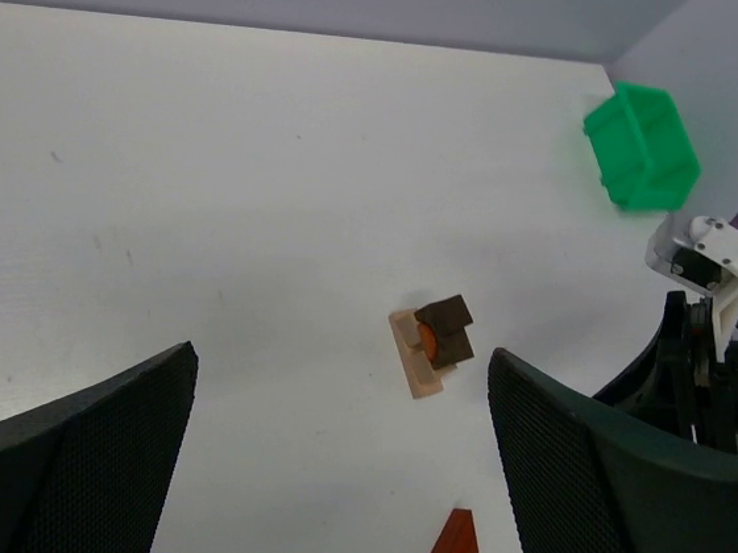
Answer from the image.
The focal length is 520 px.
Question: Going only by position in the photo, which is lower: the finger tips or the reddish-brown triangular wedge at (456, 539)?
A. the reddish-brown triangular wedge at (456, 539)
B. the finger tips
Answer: A. the reddish-brown triangular wedge at (456, 539)

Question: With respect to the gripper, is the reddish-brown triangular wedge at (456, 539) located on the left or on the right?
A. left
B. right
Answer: B. right

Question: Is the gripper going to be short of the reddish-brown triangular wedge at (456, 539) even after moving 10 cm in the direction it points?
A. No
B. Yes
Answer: A. No

